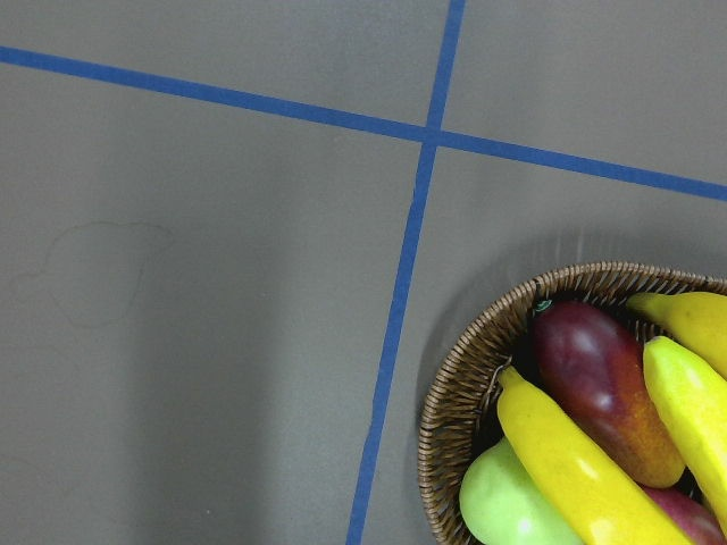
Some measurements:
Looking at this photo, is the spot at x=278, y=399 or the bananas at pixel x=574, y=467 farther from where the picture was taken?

The spot at x=278, y=399

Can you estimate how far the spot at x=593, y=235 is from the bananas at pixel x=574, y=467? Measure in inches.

6.3 inches

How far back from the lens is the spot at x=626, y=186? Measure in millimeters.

353 millimeters

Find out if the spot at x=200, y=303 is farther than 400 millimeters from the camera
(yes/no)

No

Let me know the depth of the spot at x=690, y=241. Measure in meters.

0.358 meters

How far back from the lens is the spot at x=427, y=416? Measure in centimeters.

31.1 centimeters

